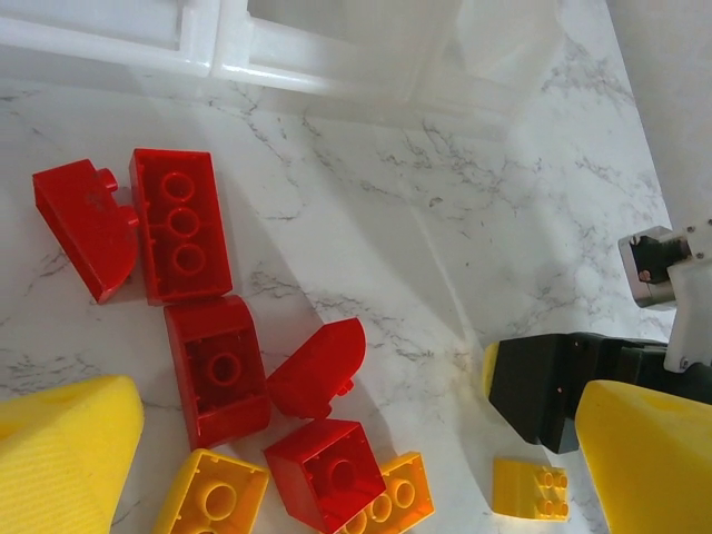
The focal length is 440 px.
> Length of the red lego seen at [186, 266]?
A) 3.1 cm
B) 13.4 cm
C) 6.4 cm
C
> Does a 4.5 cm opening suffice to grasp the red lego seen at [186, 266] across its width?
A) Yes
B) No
A
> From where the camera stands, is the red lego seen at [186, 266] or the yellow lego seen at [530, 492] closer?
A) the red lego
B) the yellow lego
A
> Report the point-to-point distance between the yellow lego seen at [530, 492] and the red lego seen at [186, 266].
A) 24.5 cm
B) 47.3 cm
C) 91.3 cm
A
